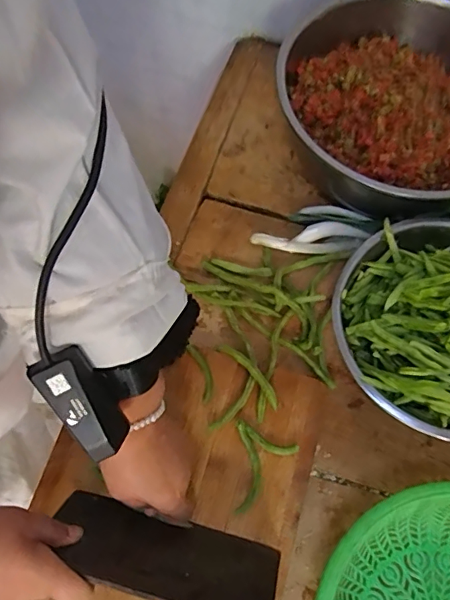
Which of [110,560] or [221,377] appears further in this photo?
[221,377]

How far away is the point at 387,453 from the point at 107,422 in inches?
11.16

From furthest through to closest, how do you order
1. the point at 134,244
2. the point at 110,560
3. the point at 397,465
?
the point at 397,465, the point at 110,560, the point at 134,244

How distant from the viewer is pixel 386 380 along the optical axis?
41.0 centimetres

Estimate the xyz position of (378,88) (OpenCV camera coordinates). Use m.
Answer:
(0.176, -0.236, 0.580)

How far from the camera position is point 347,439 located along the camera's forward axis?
0.46 metres

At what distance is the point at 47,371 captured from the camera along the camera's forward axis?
292mm

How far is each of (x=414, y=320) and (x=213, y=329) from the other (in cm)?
20.1

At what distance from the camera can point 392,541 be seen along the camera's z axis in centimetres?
41.6

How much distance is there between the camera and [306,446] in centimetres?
44.3

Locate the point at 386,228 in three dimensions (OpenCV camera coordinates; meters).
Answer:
(0.156, -0.066, 0.475)

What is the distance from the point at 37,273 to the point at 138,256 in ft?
0.19

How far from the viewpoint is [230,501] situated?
42.0 centimetres

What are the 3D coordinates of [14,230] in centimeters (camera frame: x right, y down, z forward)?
(-11.1, -3.5, 27.2)

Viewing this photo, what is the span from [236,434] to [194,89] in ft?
1.98

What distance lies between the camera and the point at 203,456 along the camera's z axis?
17.36 inches

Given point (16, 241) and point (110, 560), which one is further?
point (110, 560)

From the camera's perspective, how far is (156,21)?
764 mm

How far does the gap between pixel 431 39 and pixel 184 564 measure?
25.85 inches

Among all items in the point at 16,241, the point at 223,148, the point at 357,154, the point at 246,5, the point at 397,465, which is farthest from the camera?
the point at 246,5

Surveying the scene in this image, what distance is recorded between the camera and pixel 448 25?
604 millimetres

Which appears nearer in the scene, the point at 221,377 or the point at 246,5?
the point at 221,377

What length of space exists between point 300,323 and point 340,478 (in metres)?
0.16
